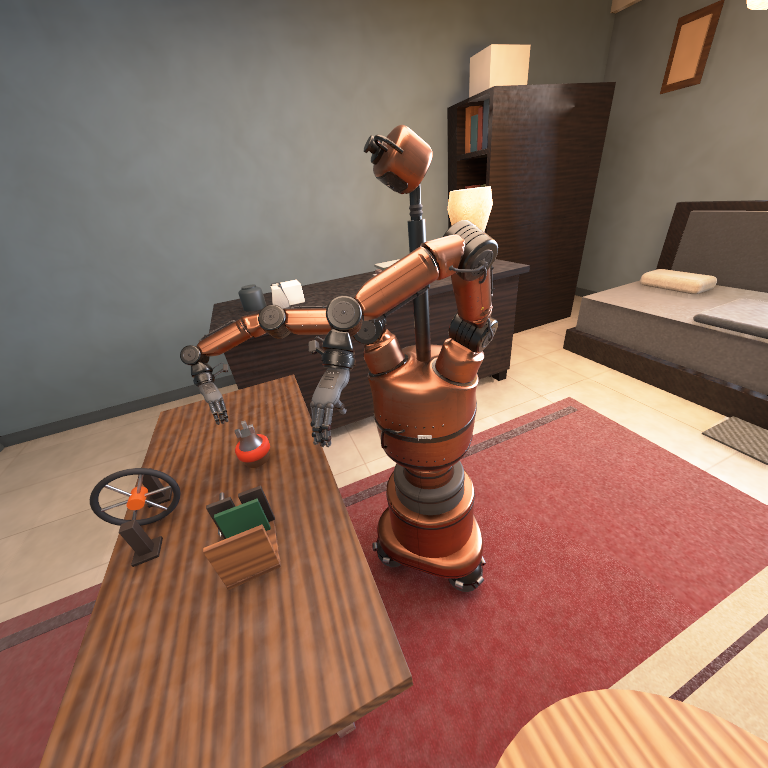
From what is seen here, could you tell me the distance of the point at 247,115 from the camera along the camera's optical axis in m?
2.690

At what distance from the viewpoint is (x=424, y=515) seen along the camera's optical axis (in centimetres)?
132.8

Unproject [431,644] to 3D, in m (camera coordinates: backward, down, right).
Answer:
(-1.361, 1.098, 0.200)

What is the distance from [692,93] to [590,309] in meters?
2.296

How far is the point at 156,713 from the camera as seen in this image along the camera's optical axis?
0.657m

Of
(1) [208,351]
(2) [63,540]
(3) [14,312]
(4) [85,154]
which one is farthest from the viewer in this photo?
(3) [14,312]

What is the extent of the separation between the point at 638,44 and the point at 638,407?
153.18 inches

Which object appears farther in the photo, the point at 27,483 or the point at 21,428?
the point at 21,428

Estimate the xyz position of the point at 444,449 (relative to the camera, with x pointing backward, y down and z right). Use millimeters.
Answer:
(-1089, 221, 204)

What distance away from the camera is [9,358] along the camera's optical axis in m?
2.780

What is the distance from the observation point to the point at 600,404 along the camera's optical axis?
2.618 meters

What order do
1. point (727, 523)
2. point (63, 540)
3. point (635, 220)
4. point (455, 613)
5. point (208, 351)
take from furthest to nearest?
point (635, 220)
point (63, 540)
point (727, 523)
point (455, 613)
point (208, 351)

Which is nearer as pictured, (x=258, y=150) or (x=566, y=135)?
(x=258, y=150)

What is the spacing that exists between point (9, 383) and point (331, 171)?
136.86 inches

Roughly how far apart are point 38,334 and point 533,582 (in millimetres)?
4127

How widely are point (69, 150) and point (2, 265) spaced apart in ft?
3.413

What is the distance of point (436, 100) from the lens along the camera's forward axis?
3.181m

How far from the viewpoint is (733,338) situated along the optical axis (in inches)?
88.03

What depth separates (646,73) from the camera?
3388 mm

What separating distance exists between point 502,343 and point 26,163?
12.698ft

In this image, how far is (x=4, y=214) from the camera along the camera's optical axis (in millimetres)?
2406

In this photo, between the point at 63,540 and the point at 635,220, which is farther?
the point at 635,220

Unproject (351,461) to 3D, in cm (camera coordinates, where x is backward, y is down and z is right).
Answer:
(-237.6, 57.0, -23.9)
